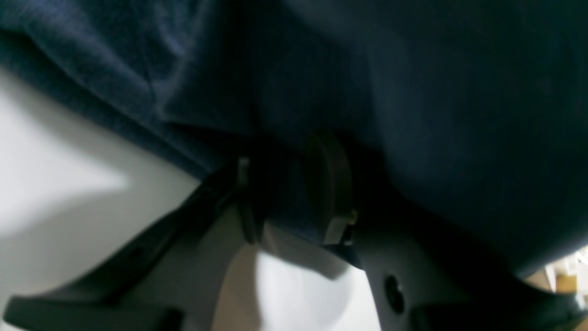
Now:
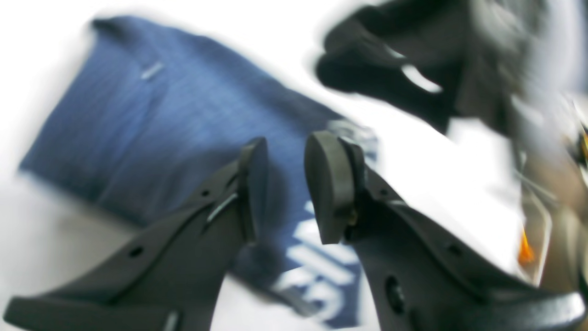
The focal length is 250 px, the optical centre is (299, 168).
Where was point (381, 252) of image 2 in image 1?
on the gripper
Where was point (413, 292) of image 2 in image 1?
on the gripper
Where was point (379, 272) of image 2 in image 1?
on the gripper
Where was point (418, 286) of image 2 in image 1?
on the gripper
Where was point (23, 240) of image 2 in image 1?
out of view
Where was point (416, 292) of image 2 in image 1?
on the gripper
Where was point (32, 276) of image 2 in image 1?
out of view
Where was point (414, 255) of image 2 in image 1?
on the gripper
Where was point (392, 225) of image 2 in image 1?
on the gripper
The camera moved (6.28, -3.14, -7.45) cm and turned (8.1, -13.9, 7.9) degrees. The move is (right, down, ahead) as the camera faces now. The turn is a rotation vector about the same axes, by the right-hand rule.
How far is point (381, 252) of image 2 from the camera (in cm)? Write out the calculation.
Match in image 1: it moves with the camera, so can't triangulate
Depth by eye ≈ 7.9 cm
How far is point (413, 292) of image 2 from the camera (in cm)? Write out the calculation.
Match in image 1: it moves with the camera, so can't triangulate
Depth by eye ≈ 6.5 cm
